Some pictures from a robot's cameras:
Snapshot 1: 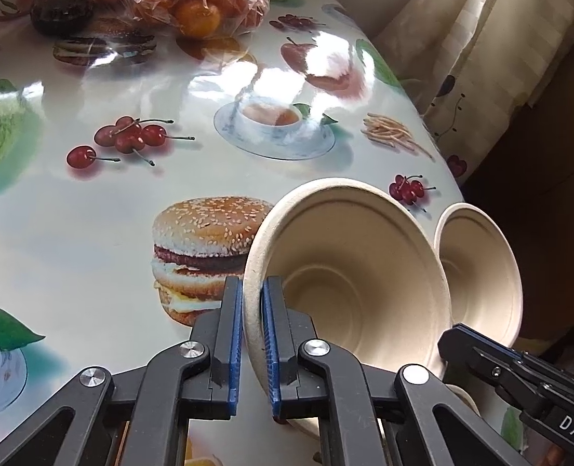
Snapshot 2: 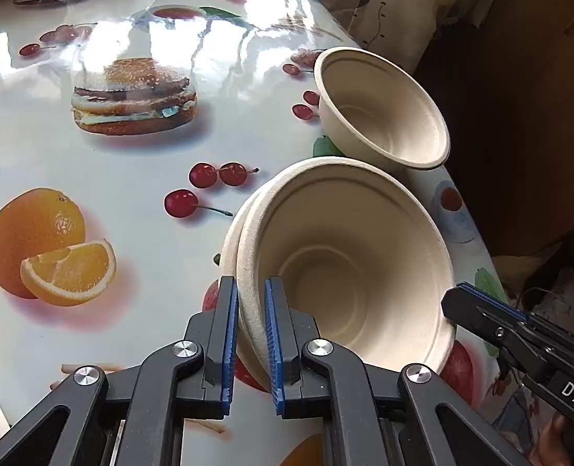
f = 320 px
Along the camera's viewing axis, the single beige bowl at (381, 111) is 29 centimeters out.
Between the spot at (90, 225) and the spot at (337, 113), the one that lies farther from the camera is the spot at (337, 113).
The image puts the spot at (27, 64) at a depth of 16 centimeters.
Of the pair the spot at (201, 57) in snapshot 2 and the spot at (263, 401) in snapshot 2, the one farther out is the spot at (201, 57) in snapshot 2.
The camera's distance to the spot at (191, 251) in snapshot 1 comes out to 18 centimeters.
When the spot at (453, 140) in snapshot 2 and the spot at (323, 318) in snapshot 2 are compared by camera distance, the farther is the spot at (453, 140) in snapshot 2.
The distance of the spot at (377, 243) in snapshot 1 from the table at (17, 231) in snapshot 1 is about 21 centimeters.
